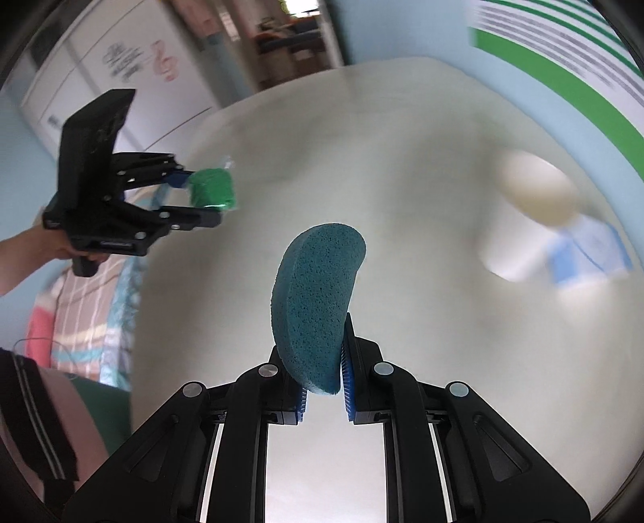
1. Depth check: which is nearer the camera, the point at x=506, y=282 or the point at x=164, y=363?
the point at x=506, y=282
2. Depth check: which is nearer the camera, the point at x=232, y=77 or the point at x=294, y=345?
the point at x=294, y=345
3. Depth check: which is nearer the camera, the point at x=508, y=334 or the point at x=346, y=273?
the point at x=346, y=273
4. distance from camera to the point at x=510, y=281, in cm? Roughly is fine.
16 centimeters
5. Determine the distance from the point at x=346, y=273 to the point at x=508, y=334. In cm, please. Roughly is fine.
14 centimeters
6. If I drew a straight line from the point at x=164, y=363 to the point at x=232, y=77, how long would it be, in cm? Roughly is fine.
223 centimeters
